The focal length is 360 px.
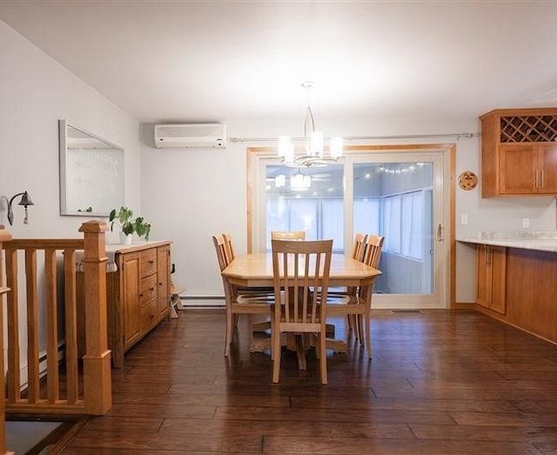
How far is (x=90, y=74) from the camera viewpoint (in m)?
3.04

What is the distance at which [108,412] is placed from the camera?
2021 mm

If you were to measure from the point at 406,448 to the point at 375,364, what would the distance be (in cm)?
99

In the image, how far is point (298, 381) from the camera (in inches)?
94.3

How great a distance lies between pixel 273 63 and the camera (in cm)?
280

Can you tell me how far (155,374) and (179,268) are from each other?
2.10m

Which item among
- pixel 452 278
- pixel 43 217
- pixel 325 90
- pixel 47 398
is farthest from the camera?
pixel 452 278

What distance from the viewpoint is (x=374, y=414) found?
1989 millimetres

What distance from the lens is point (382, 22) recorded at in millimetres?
2242

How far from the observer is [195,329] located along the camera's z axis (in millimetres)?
3602

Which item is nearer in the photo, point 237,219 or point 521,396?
point 521,396

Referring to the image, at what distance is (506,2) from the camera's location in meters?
2.06

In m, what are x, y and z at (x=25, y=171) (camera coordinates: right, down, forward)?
(-1.73, -0.38, 2.45)

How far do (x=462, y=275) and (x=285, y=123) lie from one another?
2870 mm

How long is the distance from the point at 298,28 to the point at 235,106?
1672mm

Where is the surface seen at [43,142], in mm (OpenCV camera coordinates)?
(-1728, -628, 2643)

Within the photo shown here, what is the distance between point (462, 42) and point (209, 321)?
3375 millimetres

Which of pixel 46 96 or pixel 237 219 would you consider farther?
pixel 237 219

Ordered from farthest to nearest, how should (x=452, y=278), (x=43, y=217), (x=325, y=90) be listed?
(x=452, y=278), (x=325, y=90), (x=43, y=217)

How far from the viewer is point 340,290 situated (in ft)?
13.4

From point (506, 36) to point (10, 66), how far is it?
10.8 ft

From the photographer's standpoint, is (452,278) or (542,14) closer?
(542,14)

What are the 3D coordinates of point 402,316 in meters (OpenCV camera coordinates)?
(1.41, 1.01, 4.08)
